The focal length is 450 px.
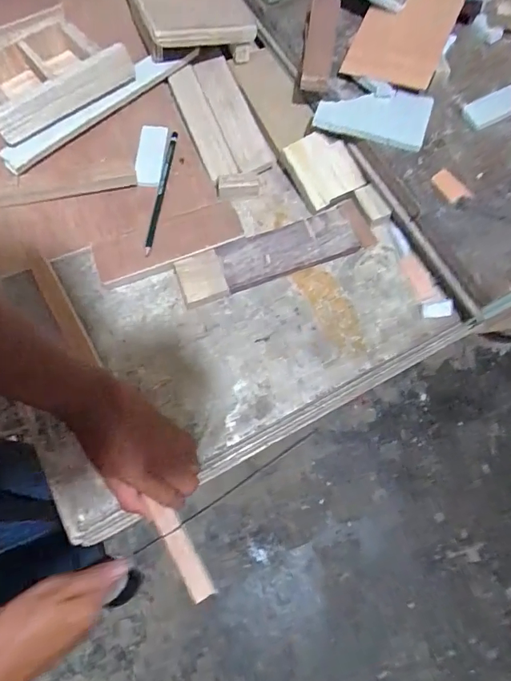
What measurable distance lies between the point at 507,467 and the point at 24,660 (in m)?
1.170

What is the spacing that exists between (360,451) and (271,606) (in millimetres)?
436

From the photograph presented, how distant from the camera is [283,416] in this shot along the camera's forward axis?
444mm

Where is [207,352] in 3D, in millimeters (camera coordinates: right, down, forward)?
(-50, 13, 463)

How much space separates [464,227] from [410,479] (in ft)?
2.926

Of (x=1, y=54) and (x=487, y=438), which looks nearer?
(x=1, y=54)

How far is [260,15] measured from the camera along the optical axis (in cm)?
54.4

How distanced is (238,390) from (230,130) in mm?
352

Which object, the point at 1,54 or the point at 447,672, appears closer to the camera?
the point at 1,54

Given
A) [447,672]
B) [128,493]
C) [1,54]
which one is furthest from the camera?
[447,672]

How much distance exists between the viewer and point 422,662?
1050mm

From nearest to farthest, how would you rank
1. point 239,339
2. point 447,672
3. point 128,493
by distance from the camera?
point 128,493, point 239,339, point 447,672

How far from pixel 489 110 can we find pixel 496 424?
3.091 feet

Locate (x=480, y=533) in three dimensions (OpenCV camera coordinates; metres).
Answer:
(0.557, 0.476, 1.119)

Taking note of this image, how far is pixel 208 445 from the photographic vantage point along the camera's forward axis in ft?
1.414

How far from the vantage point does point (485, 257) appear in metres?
0.430

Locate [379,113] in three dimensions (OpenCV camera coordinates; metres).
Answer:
(0.130, -0.239, 0.478)

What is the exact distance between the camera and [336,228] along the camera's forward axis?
0.492m

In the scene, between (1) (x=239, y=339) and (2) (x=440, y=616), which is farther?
(2) (x=440, y=616)

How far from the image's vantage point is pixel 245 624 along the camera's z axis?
108.1 centimetres

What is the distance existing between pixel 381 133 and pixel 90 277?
34.1 cm

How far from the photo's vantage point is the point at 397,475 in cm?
118.2

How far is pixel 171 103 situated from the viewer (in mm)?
550
